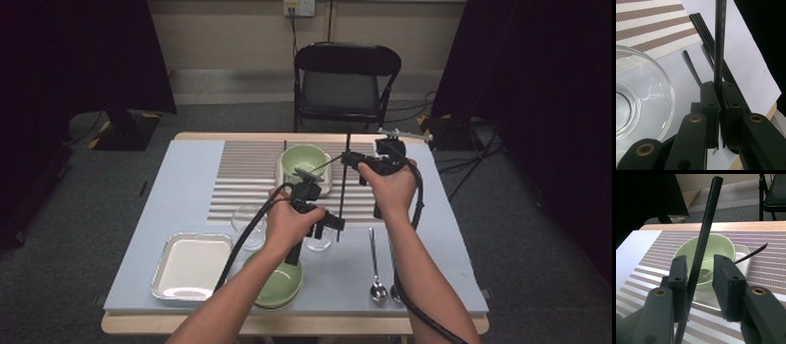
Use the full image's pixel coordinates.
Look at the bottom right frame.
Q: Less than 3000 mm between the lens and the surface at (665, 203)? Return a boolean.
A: True
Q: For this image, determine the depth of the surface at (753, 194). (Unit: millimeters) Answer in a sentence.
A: The surface at (753, 194) has a depth from the camera of 1615 mm.
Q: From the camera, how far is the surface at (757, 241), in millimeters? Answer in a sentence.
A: Measured from the camera, the surface at (757, 241) is 355 mm away.
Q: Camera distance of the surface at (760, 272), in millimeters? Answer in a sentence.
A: From where the picture was taken, the surface at (760, 272) is about 301 mm away.
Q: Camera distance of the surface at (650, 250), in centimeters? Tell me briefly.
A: The depth of the surface at (650, 250) is 46.5 cm.
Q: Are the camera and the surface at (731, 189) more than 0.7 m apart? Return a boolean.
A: True
